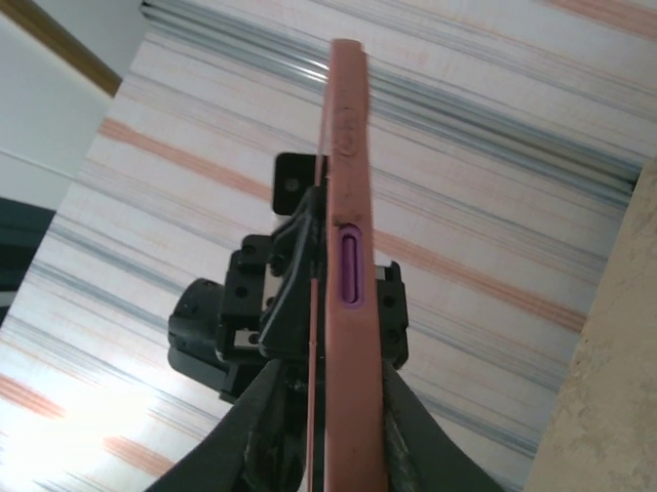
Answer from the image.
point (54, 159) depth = 2040 mm
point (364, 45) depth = 655 mm
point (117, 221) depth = 766 mm
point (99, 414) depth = 725 mm
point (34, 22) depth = 1600 mm
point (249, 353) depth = 209 mm
